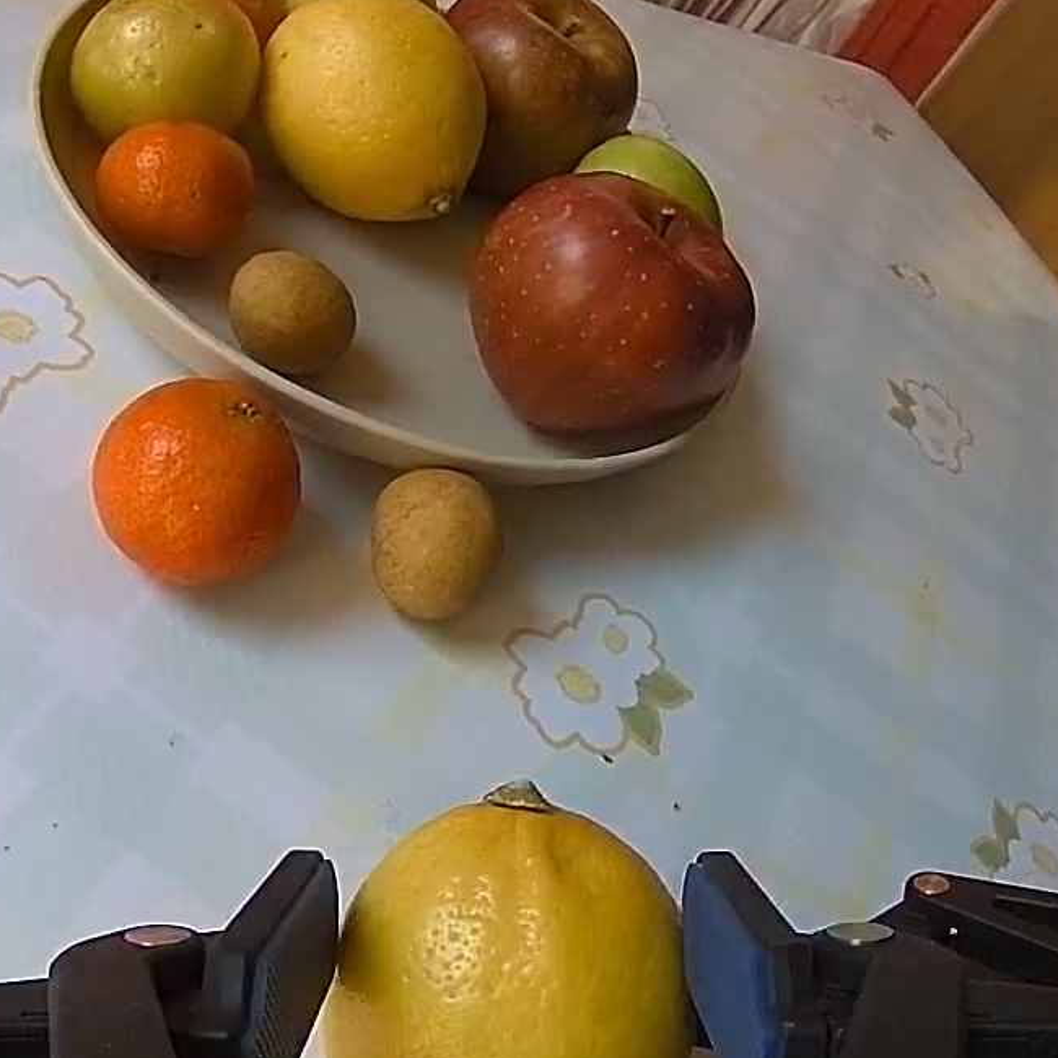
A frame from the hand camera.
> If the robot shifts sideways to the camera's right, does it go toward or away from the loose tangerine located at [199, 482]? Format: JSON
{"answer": "away from"}
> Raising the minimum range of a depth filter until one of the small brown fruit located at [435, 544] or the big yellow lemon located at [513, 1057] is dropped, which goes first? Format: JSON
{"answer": "the big yellow lemon"}
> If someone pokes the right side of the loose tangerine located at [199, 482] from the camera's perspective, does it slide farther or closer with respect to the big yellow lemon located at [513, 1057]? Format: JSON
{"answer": "farther"}
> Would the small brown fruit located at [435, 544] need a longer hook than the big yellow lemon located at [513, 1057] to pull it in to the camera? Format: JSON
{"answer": "yes"}
